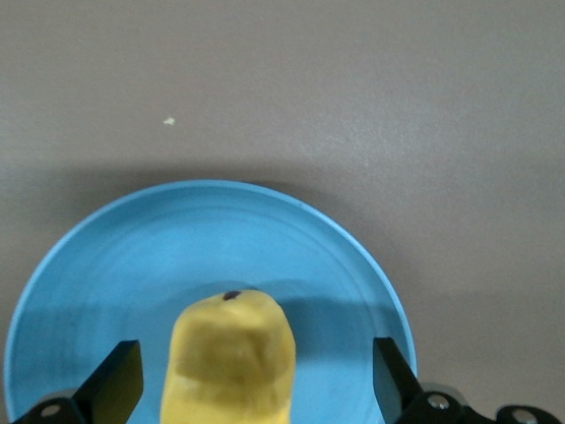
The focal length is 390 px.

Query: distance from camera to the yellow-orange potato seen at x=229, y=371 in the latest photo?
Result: 16.1 cm
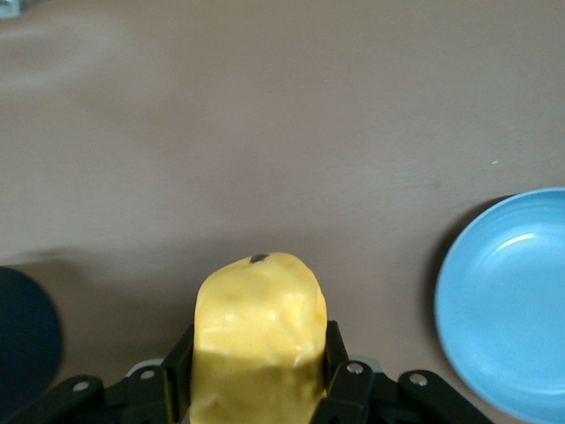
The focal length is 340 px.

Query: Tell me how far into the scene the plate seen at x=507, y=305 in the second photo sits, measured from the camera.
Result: 30.0 cm
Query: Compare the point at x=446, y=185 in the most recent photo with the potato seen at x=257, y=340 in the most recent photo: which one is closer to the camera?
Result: the potato seen at x=257, y=340 in the most recent photo
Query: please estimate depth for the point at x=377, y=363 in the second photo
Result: 28.8 cm
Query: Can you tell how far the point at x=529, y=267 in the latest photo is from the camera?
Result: 29.9 cm
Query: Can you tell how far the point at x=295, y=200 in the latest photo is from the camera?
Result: 32.9 cm
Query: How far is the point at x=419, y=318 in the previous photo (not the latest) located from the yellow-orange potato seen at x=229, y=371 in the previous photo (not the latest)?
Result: 10.6 cm
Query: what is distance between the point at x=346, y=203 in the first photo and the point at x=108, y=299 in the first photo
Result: 13.1 cm
